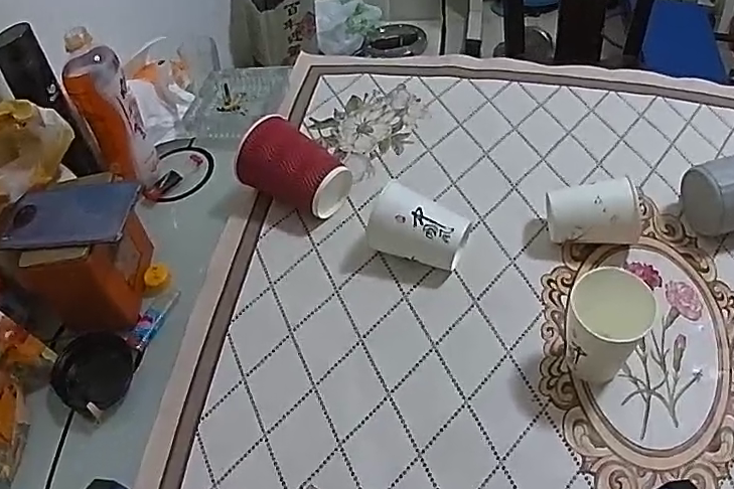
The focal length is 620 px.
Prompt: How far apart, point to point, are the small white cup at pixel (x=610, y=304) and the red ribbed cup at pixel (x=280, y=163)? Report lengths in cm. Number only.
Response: 35.4

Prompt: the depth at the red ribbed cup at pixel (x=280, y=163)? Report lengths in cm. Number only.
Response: 62.0

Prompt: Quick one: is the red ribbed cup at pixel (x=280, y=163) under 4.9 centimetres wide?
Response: No.

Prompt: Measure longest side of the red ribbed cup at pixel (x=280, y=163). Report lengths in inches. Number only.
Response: 4.9

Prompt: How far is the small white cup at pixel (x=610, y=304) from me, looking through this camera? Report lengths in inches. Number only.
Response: 18.6

